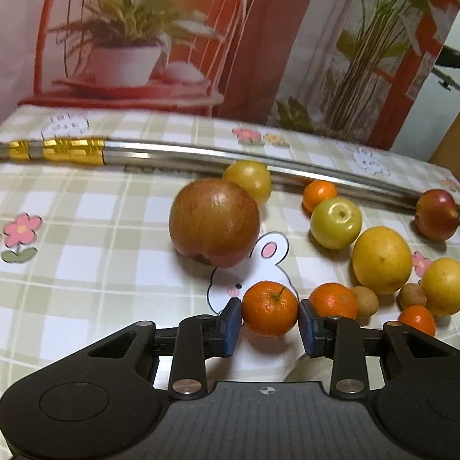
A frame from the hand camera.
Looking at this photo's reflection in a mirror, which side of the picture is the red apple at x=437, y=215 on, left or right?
left
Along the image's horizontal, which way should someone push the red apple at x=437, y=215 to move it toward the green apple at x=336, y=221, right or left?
left
